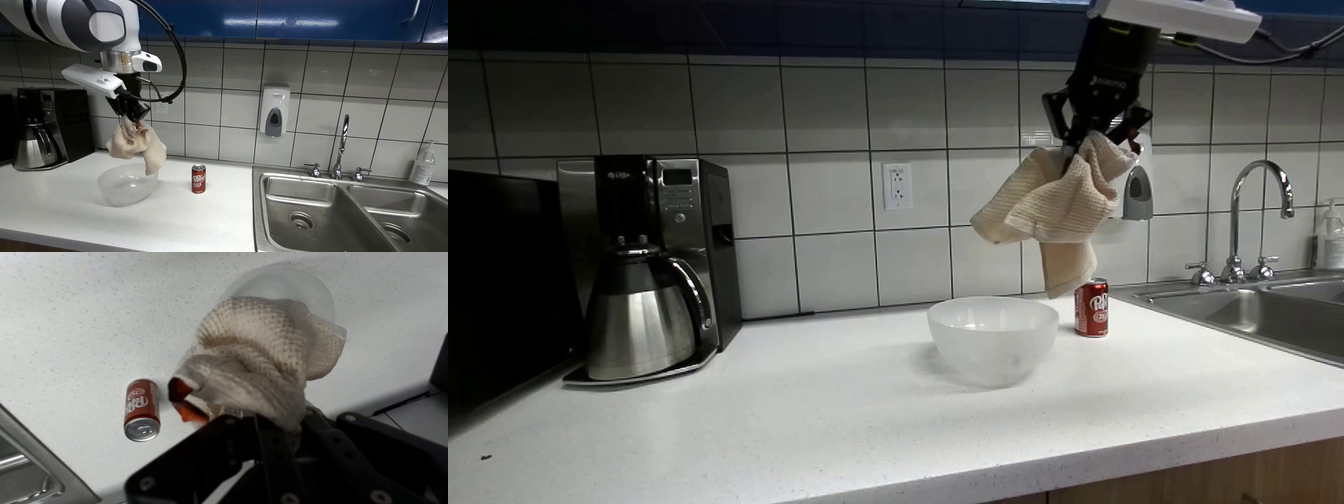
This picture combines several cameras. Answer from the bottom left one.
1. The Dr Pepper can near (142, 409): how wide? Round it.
5 centimetres
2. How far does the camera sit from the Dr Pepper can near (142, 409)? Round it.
40 centimetres
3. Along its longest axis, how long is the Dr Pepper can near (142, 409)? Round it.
11 centimetres
